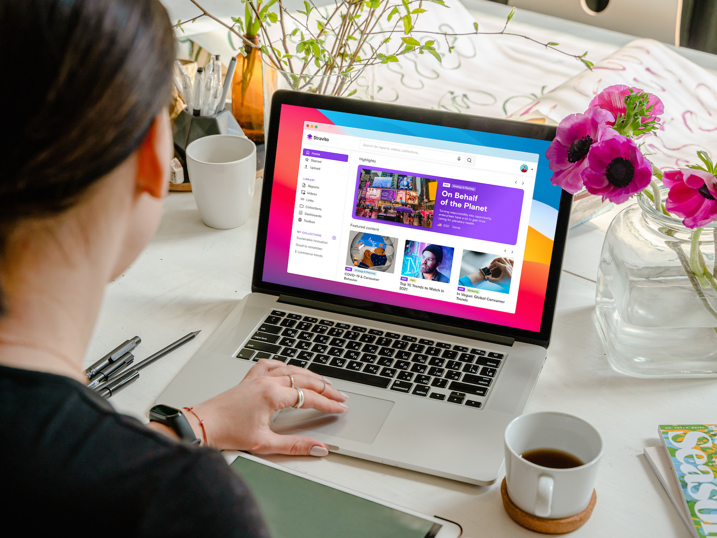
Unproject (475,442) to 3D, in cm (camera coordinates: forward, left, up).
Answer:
(73, -13, -19)

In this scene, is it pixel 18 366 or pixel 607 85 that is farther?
pixel 607 85

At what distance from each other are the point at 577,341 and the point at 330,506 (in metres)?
0.44

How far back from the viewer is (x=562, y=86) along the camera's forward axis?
1536 mm

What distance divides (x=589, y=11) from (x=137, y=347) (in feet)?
5.81

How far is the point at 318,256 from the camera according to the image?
93cm

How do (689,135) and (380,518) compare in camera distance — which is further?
(689,135)

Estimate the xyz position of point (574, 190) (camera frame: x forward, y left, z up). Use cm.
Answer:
(76, -24, 9)

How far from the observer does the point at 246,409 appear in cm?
74

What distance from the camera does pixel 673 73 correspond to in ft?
5.52

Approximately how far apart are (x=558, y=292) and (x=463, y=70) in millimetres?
1039

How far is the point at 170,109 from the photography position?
47.3 inches

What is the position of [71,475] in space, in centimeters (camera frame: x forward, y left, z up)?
(38, 16, -12)

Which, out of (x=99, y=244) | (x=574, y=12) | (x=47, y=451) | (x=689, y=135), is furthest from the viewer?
(x=574, y=12)

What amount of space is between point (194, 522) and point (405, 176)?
0.58 m

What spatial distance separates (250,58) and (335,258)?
0.56 meters

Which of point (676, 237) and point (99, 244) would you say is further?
point (676, 237)

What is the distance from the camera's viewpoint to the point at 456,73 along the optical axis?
1786 mm

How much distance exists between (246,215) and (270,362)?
438 mm

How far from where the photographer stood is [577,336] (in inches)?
36.9

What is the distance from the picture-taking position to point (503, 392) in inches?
31.5

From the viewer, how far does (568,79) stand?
1659 mm

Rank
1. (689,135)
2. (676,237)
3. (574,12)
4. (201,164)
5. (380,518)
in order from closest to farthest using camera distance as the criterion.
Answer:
(380,518) < (676,237) < (201,164) < (689,135) < (574,12)
